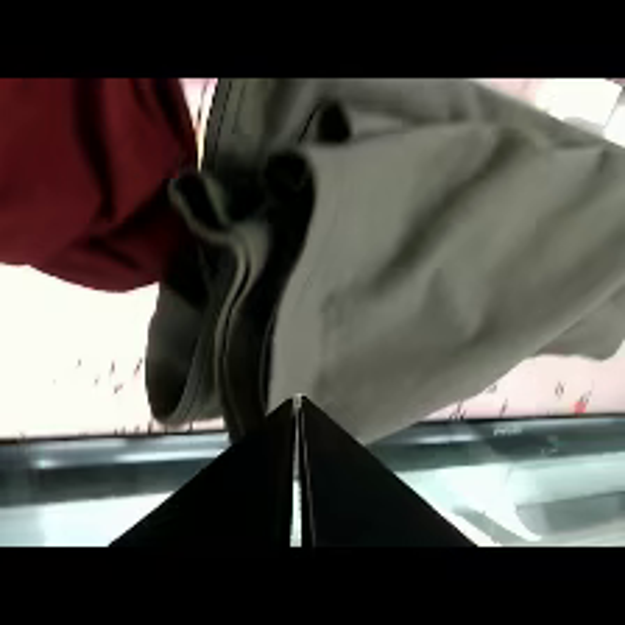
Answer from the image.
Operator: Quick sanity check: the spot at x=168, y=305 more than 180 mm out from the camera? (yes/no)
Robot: Yes.
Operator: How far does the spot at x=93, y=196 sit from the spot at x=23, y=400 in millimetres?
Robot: 109 mm.
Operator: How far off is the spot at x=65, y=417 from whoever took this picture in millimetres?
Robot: 320 mm.
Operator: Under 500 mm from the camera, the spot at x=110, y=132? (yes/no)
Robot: Yes.
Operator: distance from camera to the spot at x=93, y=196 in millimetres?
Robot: 253 mm.
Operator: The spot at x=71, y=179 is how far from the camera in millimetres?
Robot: 247 mm.
